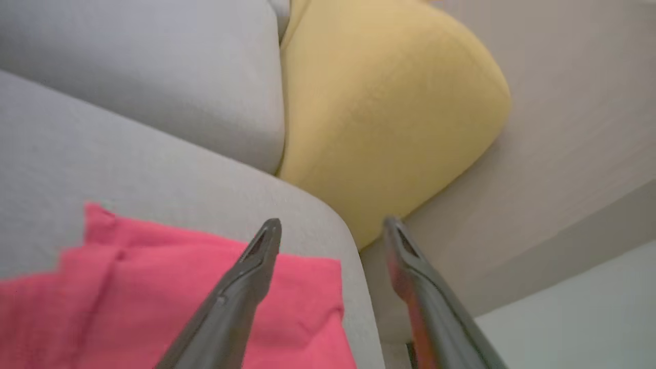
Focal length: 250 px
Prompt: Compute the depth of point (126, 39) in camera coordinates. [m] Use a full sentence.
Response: Point (126, 39) sits 0.416 m from the camera.

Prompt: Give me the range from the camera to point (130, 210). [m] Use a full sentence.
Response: The camera sees point (130, 210) at a depth of 0.227 m.

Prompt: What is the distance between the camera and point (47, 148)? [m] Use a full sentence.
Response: The depth of point (47, 148) is 0.219 m.

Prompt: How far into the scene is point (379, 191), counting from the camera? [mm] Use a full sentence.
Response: Measured from the camera, point (379, 191) is 530 mm away.

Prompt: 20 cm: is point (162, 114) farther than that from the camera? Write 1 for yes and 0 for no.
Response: 1

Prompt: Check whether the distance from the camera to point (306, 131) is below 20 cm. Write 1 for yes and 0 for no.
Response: 0

